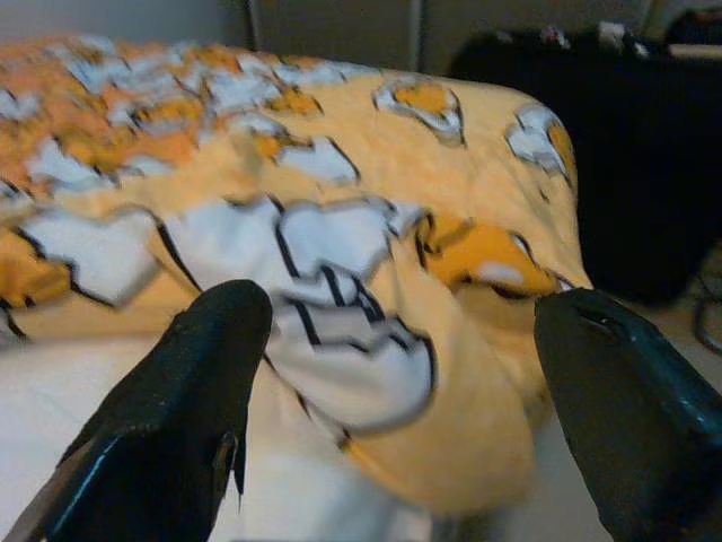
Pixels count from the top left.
How far away does the spot at 544,50 sit from the point where this was shot? Answer: 1036 millimetres
Has the spot at 332,133 got more than 330 millimetres of space between it and the camera? Answer: yes
Could you estimate how far the spot at 500,276 is from the camera? Answer: 369 millimetres
i need the depth for the spot at 457,137 Answer: 608 millimetres
Pick the nearer of the spot at 406,192 and the spot at 460,361. Answer: the spot at 460,361
The spot at 415,160 closer than 240 millimetres to the lens? Answer: no
